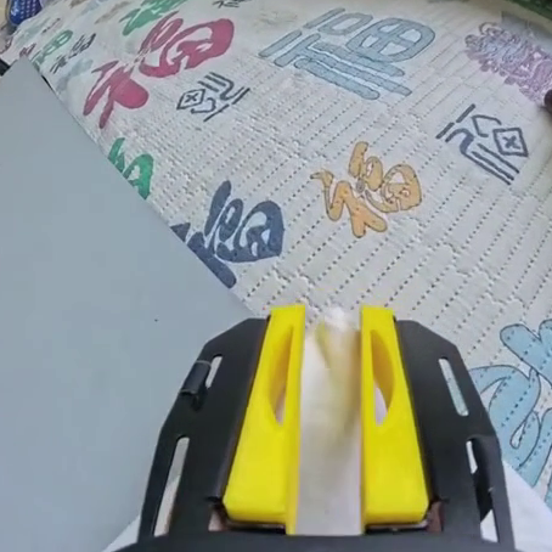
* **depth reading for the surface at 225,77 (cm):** 48.0
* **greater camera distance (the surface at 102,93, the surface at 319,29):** surface at 102,93
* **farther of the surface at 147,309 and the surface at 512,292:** surface at 147,309
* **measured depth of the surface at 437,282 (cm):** 28.0
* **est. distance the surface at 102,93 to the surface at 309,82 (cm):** 41.9
